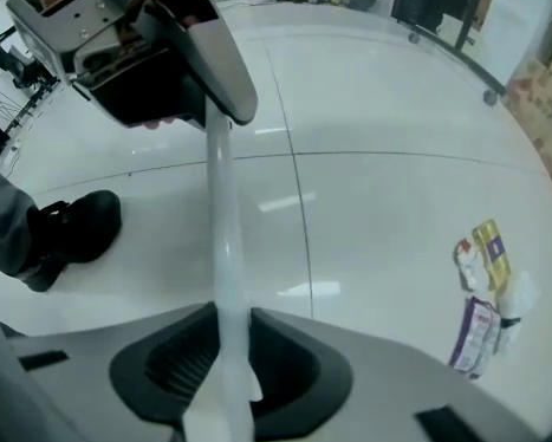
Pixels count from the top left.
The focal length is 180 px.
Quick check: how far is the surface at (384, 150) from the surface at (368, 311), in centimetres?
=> 22.2 cm
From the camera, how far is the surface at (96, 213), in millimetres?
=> 164 mm
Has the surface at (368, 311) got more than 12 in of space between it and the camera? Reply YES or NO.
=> NO
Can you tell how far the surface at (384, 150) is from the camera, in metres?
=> 0.250 m
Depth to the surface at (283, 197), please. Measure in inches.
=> 8.6 in
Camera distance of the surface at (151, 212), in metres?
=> 0.208 m
